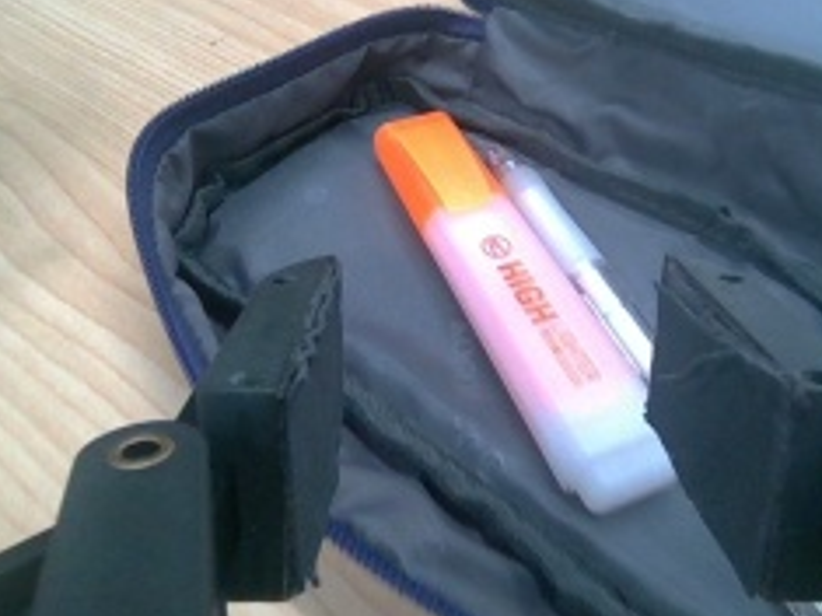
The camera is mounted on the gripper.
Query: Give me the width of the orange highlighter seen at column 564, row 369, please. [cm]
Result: 2.3 centimetres
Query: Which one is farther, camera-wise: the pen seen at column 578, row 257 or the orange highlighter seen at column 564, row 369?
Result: The pen
